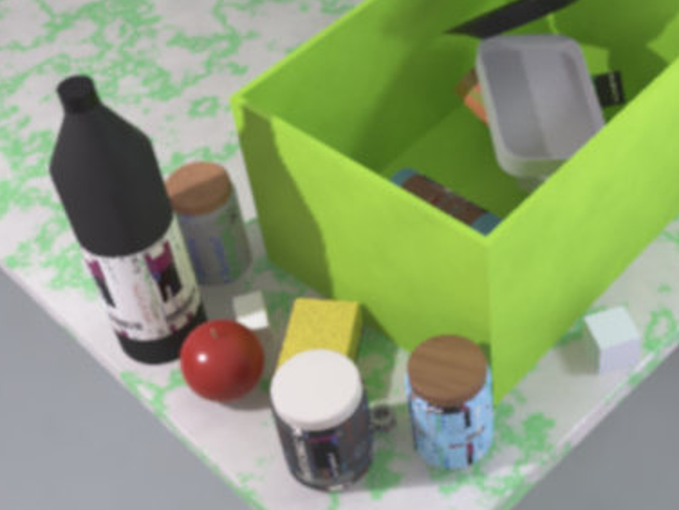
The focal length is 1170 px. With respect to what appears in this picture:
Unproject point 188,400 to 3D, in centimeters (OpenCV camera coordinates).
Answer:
(-14.1, 13.6, 112.1)

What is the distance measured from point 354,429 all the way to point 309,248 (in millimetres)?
224

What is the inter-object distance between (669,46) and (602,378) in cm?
35.9

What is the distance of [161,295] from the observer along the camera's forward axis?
1088 millimetres

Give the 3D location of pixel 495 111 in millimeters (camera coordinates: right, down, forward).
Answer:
(149, -138, 1112)

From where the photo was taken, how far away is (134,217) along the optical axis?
101.3 centimetres

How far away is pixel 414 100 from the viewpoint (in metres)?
1.279

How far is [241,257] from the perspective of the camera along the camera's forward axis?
119.7 centimetres

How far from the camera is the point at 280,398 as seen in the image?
3.201ft

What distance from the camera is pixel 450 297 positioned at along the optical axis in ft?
3.287

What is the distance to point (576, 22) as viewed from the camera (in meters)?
1.258

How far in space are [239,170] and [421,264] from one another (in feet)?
1.262

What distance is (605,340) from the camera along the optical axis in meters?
1.058

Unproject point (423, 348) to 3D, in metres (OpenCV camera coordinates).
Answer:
(0.071, 0.079, 0.992)

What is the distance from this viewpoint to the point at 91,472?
6.363 feet
